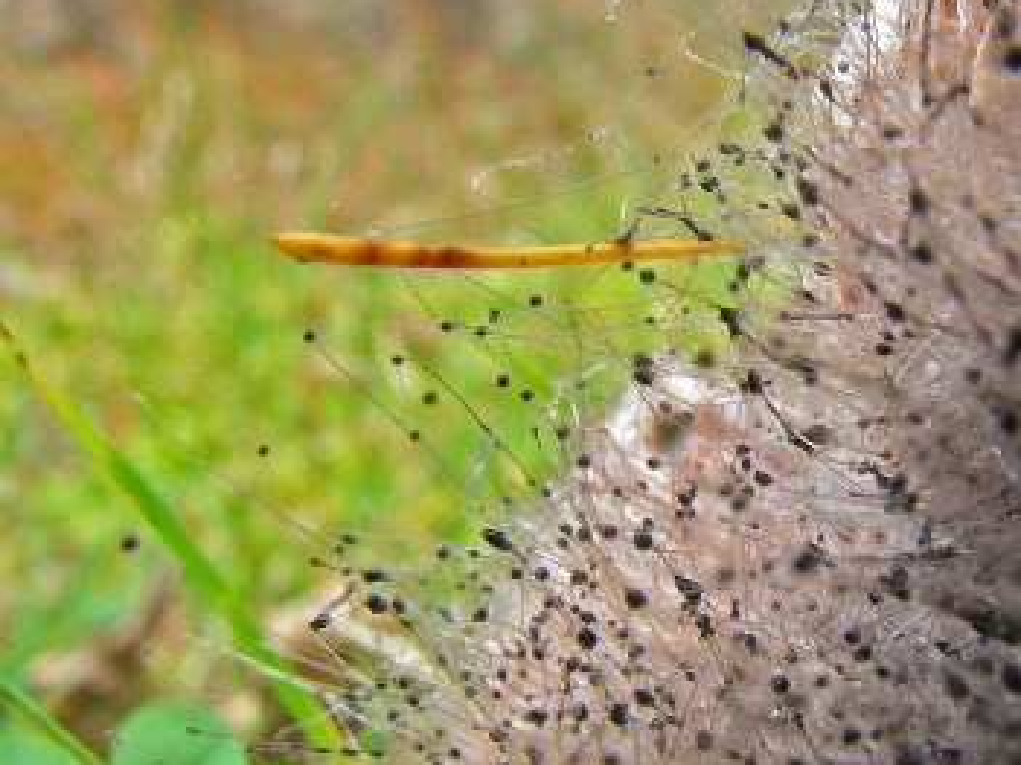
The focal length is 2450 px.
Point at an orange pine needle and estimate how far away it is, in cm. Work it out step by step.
Position in the image: (481, 251)
Opposite edges: (271, 239), (737, 251)
Size in the image = sqrt((737 - 271)^2 + (251 - 239)^2) = 466 px
Real size: about 1.6 cm
Depth = focal length * real size / size in the image = 2450 * 1.6 / 466 = 8.4 cm
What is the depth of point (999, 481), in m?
0.08
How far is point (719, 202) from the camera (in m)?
0.08
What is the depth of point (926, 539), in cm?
7.8
